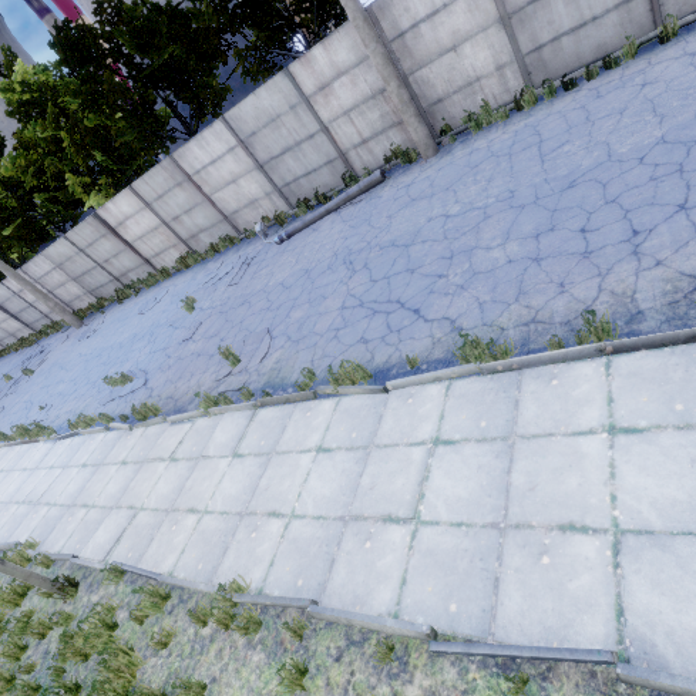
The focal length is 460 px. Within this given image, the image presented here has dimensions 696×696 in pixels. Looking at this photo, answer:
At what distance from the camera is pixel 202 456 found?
8718mm

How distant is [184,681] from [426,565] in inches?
120

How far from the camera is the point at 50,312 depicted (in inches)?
1159

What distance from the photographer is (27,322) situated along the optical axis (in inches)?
1241

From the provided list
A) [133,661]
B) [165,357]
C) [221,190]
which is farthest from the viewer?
[221,190]

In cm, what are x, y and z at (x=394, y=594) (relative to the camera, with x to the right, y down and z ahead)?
(49, 248, 458)

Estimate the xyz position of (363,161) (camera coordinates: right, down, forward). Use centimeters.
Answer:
(56, -598, 1456)

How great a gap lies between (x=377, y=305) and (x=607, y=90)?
267 inches

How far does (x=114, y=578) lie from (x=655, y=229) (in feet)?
30.8

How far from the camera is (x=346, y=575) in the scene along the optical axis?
16.6ft

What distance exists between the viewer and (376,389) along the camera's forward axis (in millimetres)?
6762

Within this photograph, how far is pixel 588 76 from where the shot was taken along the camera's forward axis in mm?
9864

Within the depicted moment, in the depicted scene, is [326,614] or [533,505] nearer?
[533,505]

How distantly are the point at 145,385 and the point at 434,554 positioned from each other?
10.9 m

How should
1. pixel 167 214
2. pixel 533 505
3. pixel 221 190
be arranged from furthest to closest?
pixel 167 214
pixel 221 190
pixel 533 505

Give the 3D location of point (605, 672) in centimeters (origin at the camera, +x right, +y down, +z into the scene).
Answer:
(188, 235, 317)

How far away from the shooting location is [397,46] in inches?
462

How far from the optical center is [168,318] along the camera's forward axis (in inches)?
659

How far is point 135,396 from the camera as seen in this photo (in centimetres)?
1310

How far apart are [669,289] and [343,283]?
6.54m

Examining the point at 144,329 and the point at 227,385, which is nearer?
the point at 227,385

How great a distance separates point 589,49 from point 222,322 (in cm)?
1156

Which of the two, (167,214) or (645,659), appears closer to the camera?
(645,659)
